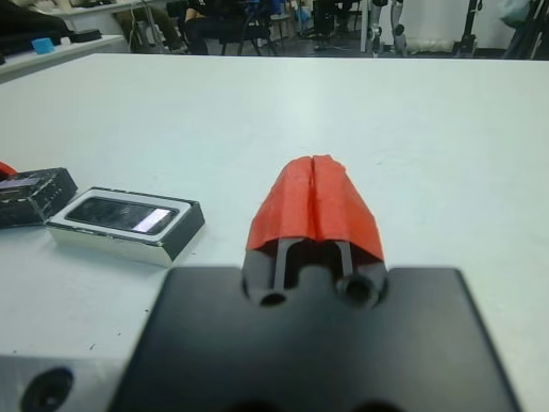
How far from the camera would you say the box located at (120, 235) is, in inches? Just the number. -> 8.6
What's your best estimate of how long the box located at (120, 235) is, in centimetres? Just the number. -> 10.7
